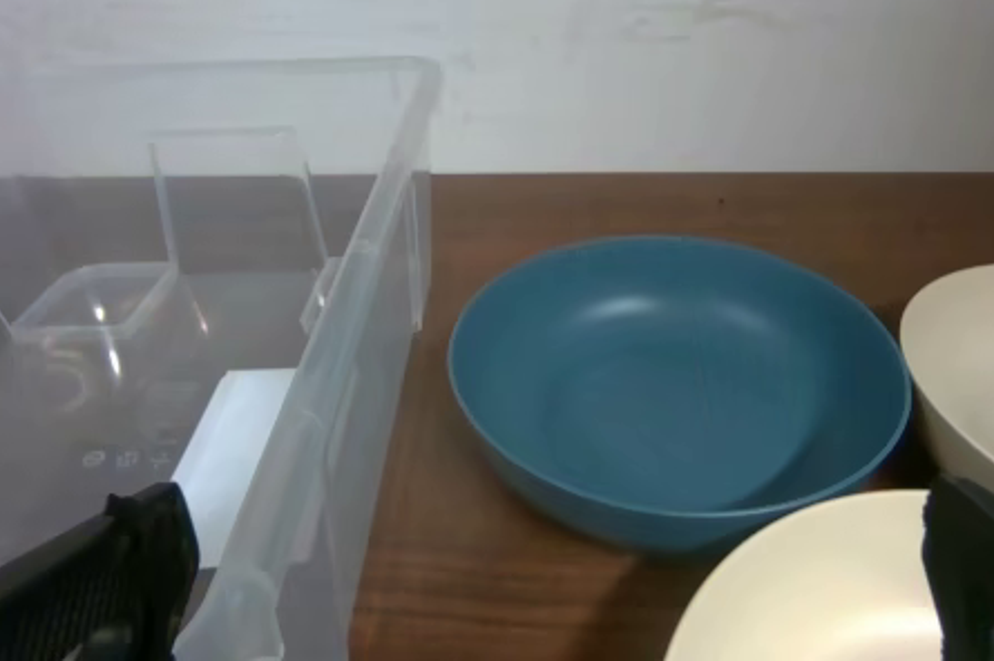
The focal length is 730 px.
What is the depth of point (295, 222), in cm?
47.2
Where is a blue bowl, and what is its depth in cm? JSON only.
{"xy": [684, 380], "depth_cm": 37.5}
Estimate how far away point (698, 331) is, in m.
0.40
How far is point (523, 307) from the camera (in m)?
0.38
